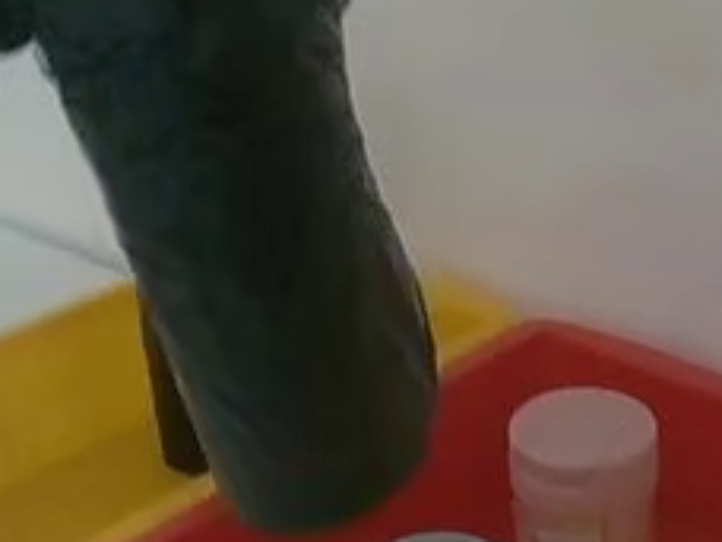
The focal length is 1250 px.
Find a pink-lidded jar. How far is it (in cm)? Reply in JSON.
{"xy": [584, 445], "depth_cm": 41.2}
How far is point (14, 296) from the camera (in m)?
0.725
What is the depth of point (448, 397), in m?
0.484
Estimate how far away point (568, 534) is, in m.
0.416
